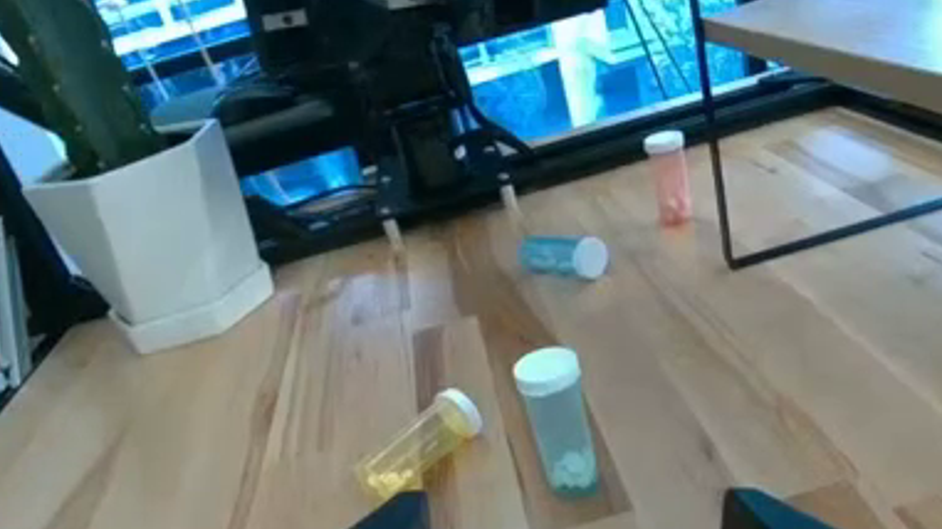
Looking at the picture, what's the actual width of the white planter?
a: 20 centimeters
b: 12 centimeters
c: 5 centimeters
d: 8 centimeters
b

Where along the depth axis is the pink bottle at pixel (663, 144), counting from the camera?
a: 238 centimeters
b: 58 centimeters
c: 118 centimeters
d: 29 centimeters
b

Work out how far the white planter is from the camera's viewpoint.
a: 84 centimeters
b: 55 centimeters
b

